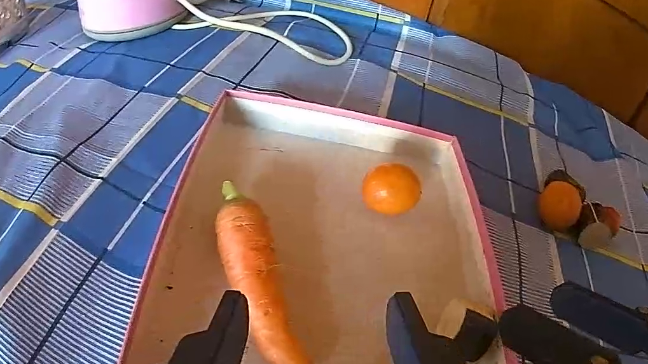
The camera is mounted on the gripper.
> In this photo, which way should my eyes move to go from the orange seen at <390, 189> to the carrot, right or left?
left
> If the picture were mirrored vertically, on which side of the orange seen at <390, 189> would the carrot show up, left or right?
left
